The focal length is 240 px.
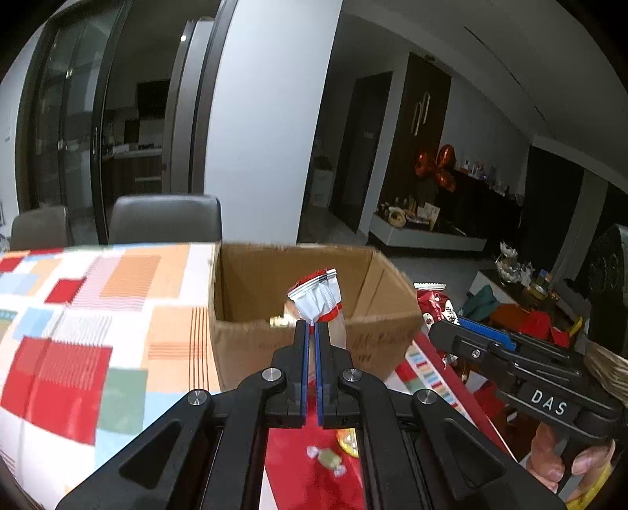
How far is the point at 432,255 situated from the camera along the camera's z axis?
2.81 meters

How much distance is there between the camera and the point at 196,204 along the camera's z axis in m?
0.63

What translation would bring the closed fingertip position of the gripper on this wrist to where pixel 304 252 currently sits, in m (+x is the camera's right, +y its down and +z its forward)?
(-0.008, -0.054, 0.200)

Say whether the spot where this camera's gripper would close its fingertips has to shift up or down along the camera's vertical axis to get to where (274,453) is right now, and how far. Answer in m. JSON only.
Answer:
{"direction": "down", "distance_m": 0.178}

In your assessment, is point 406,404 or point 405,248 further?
point 405,248

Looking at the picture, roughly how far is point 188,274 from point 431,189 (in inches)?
108.23

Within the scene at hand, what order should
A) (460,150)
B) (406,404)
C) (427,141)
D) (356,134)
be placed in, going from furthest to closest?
(356,134)
(460,150)
(427,141)
(406,404)

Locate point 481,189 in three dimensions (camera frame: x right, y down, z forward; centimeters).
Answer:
(237.1, -107.4, 262.2)

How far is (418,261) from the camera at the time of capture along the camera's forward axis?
8.524 feet

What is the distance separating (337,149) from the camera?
330.7 cm

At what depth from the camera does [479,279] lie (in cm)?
165.2

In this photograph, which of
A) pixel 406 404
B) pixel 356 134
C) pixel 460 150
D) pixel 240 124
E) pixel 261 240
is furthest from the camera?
pixel 356 134

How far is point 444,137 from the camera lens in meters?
2.23

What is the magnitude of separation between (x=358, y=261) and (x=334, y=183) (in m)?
3.38

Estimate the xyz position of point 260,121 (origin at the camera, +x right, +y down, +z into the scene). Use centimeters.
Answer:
(-27.0, -78.0, 110.4)

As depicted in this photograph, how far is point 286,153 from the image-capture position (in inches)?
49.21

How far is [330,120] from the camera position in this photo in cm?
326.5

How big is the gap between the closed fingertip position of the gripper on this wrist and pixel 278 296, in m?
0.23

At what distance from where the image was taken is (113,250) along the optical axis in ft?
1.59

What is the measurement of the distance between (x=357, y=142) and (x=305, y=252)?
3.08 meters

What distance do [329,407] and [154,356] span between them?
1.107 ft

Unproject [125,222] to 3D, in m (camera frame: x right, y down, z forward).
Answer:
(-0.552, -0.132, 0.554)

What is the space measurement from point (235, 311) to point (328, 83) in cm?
384.1

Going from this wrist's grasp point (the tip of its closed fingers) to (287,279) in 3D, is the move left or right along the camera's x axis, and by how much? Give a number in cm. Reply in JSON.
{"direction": "left", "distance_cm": 3.3}

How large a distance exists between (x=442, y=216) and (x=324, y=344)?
315.3 cm

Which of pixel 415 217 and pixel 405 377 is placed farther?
pixel 415 217

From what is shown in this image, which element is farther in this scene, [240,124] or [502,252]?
[502,252]
